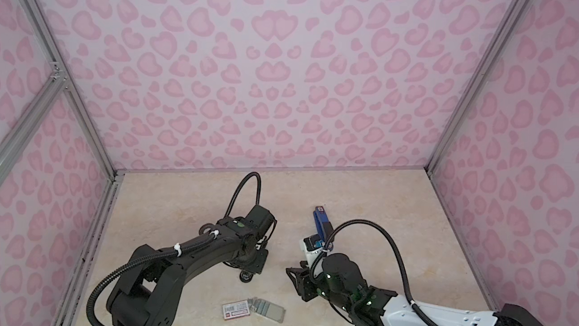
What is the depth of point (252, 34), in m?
0.903
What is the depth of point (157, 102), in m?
1.047
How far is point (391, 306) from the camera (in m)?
0.606
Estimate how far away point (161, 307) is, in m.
0.489
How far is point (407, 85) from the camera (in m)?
1.021
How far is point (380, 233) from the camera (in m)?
0.714
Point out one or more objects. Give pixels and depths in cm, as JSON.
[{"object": "silver staple strips tray", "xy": [266, 309], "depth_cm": 90.0}]
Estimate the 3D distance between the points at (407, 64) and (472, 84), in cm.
21.2
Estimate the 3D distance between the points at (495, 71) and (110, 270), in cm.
124.0
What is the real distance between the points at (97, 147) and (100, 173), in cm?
10.6
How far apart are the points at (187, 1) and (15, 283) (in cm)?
80.2
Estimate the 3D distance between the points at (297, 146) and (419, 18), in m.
0.505
